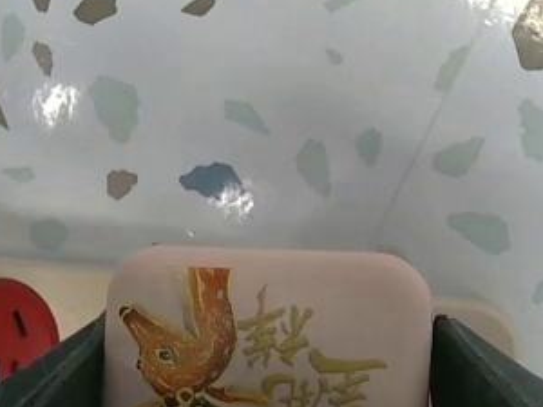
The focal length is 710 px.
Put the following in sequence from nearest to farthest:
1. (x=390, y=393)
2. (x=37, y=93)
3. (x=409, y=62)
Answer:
(x=390, y=393)
(x=409, y=62)
(x=37, y=93)

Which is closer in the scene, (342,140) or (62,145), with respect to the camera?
(342,140)

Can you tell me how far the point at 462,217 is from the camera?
0.190 metres

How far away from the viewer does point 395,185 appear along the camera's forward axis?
19.4 centimetres

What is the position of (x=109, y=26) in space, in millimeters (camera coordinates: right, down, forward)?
(-47, -51, 211)

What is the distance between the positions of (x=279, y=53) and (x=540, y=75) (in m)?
0.068

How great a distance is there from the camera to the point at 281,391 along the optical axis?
0.114 meters

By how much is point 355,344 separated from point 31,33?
0.505 ft

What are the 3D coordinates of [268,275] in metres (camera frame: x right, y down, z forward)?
(0.000, 0.012, 0.118)

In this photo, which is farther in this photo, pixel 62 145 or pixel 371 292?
pixel 62 145

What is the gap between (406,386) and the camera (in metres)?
0.112

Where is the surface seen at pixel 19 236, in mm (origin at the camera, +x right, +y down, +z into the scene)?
(-82, 11, 231)

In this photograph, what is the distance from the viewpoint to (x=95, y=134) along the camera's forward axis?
21.7 centimetres

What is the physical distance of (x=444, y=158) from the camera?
0.621ft

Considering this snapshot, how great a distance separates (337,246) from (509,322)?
5.1cm

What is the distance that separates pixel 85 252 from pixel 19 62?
0.201 feet

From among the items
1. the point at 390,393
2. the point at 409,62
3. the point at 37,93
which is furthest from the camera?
the point at 37,93

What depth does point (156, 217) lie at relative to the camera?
21.6cm

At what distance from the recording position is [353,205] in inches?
7.79

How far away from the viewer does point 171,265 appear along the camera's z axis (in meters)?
0.121

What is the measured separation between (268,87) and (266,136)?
0.013m

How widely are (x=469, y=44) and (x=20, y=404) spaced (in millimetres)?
140

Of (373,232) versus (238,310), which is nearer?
(238,310)
